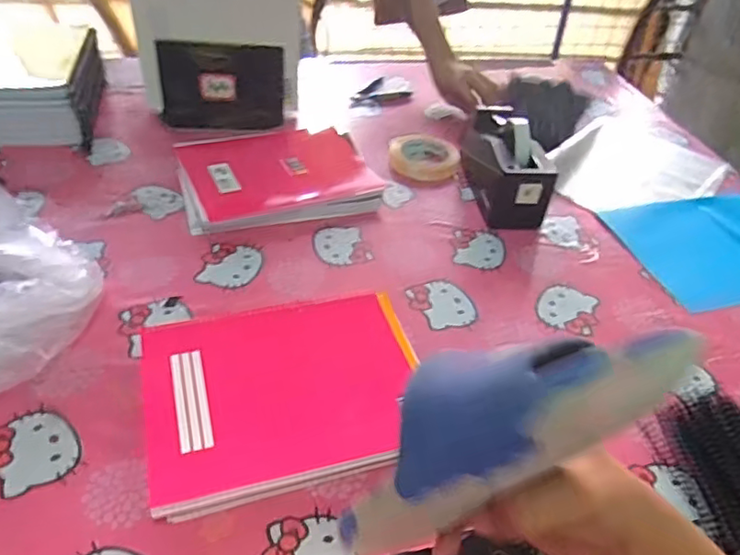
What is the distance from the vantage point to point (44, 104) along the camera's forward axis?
852 mm

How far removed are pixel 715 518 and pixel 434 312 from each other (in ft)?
1.082

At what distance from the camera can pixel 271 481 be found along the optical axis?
511 millimetres

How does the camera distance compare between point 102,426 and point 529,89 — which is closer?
point 102,426

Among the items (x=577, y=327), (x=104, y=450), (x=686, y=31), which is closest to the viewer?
(x=104, y=450)

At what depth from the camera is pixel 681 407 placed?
594 millimetres

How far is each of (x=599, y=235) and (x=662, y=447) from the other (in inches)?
13.79

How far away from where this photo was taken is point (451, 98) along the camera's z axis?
3.622ft

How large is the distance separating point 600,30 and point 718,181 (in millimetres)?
1209

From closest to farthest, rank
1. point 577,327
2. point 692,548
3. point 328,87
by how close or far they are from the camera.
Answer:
1. point 692,548
2. point 577,327
3. point 328,87

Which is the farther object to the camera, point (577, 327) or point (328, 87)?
point (328, 87)

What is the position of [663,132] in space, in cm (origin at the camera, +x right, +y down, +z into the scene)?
(55.0, -27.1, 112.1)

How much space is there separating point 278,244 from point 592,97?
0.826m

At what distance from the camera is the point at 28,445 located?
521mm

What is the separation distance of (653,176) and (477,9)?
1020mm

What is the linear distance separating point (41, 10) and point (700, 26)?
2.095 meters

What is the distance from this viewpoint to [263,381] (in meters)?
0.568

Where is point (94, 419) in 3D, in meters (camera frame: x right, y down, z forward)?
(-0.251, 0.129, 0.545)

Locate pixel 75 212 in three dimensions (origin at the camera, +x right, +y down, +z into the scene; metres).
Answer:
(-0.383, -0.084, 0.779)

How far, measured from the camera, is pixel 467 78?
3.552 ft

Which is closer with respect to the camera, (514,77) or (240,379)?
(240,379)

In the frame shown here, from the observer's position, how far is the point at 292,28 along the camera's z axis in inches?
37.78

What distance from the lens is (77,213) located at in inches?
30.62
